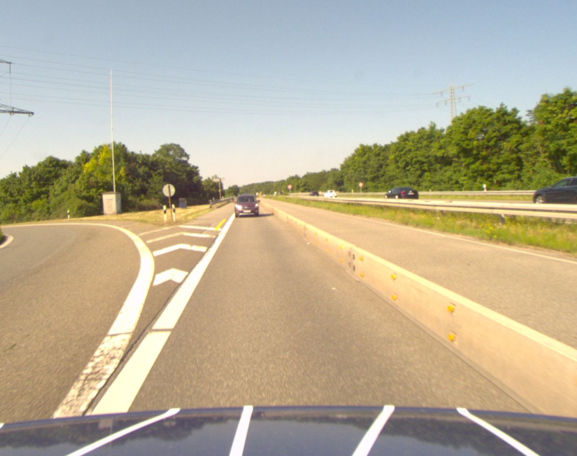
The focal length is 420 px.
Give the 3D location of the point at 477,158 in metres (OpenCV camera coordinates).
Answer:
(20.65, -7.94, 48.35)

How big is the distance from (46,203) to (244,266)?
57.1 metres

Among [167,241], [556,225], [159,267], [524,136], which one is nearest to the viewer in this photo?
[159,267]

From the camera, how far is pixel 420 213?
1893 centimetres

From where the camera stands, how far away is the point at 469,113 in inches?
1849

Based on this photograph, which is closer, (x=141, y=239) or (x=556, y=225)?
(x=556, y=225)

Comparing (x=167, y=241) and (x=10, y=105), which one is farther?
(x=10, y=105)

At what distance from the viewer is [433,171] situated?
187 ft

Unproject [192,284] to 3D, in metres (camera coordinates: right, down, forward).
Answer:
(-1.84, 1.03, 7.76)

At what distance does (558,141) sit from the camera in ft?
117

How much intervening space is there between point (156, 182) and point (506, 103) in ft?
162

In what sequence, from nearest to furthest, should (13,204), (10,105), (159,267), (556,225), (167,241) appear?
(159,267) → (556,225) → (167,241) → (13,204) → (10,105)

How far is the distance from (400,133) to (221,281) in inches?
2450

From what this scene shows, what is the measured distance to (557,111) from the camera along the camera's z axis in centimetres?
3532

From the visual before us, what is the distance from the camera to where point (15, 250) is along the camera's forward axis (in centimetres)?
1705

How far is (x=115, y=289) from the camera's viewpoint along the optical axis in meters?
7.65

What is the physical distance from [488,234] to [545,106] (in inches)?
1231

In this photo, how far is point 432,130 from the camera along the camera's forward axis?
56867 mm

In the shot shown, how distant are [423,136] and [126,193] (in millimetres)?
44135

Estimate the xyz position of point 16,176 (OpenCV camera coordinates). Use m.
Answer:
(-41.93, -7.94, 59.61)

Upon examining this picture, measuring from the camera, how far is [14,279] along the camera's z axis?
371 inches

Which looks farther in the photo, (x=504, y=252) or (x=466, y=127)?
(x=466, y=127)

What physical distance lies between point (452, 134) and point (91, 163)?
52933 mm
